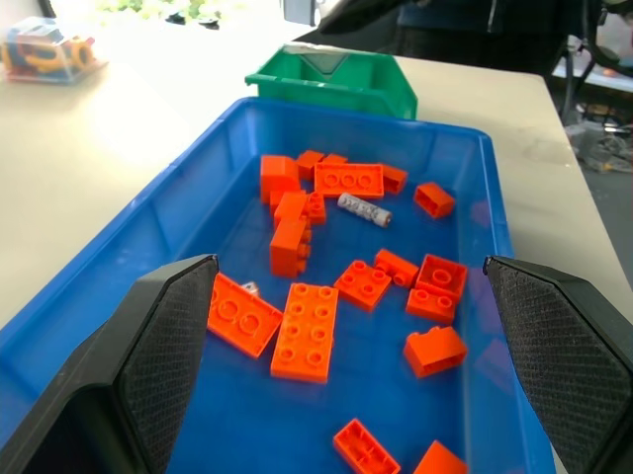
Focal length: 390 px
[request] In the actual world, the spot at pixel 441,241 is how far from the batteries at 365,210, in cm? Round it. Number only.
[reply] 6
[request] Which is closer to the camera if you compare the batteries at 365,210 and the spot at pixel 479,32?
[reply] batteries at 365,210
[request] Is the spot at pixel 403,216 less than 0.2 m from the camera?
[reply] Nope
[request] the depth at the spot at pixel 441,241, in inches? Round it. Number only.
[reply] 12
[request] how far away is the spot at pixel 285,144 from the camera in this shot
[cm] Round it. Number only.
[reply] 37
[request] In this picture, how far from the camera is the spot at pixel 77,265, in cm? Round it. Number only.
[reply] 20
